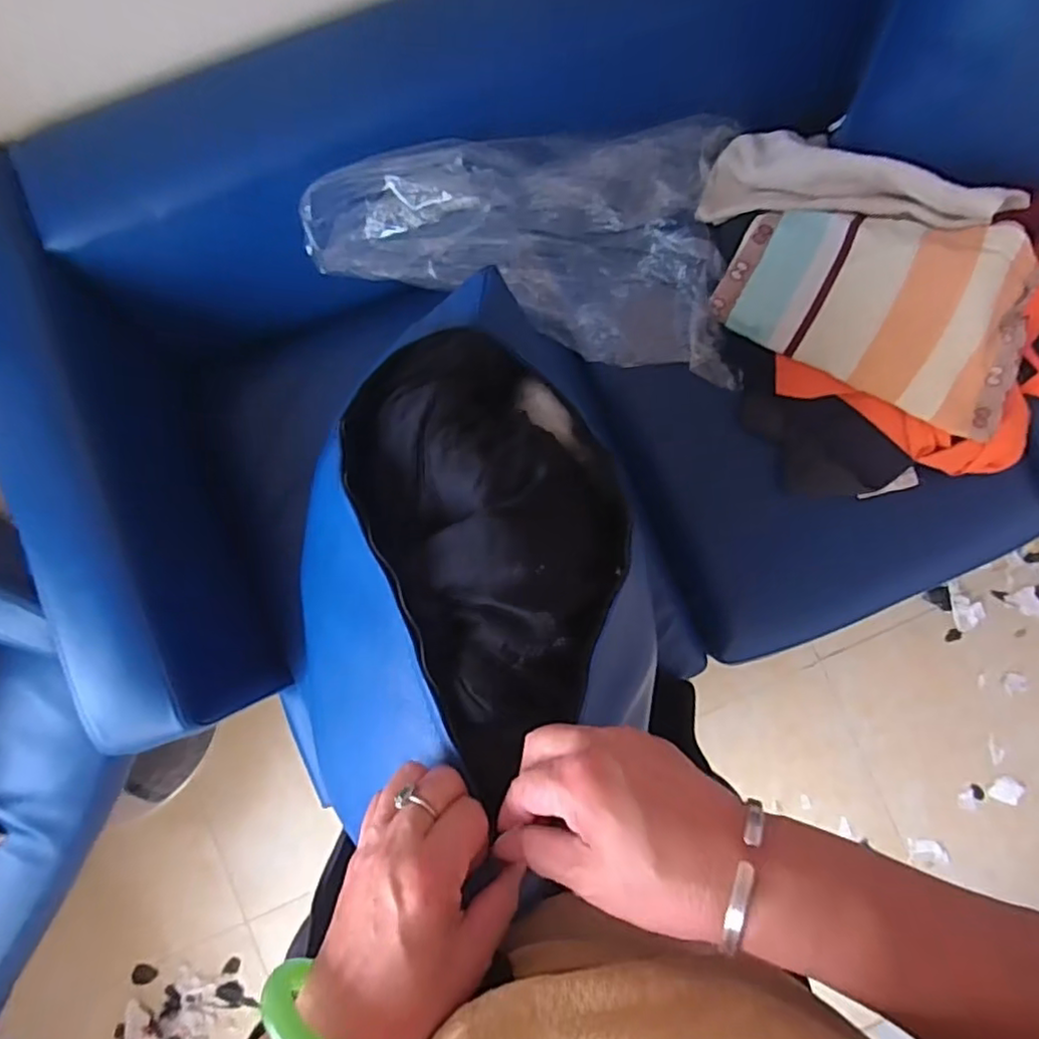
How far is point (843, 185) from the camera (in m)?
0.754
